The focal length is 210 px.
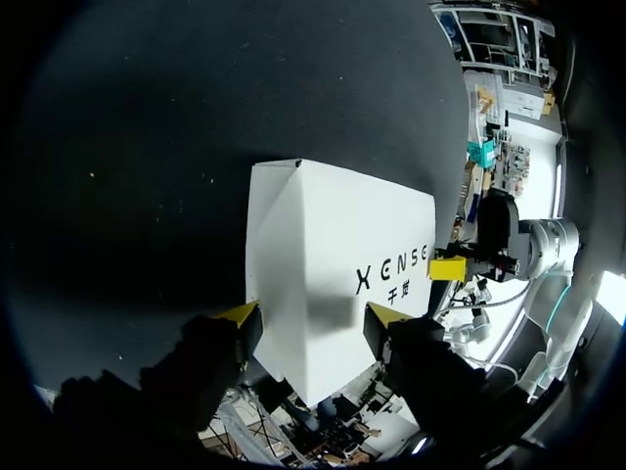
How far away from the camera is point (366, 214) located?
0.12 meters

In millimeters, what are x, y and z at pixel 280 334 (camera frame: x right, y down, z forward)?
(-19, 57, 103)

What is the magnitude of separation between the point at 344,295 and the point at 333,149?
0.10 m

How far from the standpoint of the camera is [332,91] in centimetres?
12.5

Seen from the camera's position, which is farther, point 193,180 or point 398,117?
point 398,117

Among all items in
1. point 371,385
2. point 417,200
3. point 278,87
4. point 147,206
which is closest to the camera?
point 147,206

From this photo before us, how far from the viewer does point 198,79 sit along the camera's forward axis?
71mm

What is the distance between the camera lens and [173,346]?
0.326 ft

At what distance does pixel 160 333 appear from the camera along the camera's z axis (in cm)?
9.2

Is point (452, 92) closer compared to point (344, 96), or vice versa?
point (344, 96)

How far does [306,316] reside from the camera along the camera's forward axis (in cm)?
9.1

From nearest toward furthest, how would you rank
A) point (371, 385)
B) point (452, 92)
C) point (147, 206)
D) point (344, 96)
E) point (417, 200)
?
point (147, 206), point (344, 96), point (417, 200), point (452, 92), point (371, 385)

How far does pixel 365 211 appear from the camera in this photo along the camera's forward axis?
0.12 metres

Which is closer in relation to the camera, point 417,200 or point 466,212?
point 417,200

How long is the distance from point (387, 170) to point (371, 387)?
6.19 m

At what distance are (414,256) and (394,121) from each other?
0.14 meters

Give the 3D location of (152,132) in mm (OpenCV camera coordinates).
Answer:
(-77, -46, 67)

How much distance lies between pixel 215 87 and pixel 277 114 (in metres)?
0.04

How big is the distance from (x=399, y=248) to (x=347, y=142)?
9.1 cm

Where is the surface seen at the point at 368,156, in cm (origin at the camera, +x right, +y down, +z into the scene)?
(4.8, -6.6, 17.1)

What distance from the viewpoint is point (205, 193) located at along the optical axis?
9.6cm

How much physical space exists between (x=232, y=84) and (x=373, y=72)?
0.438 feet

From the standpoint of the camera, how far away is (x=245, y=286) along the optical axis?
0.414ft
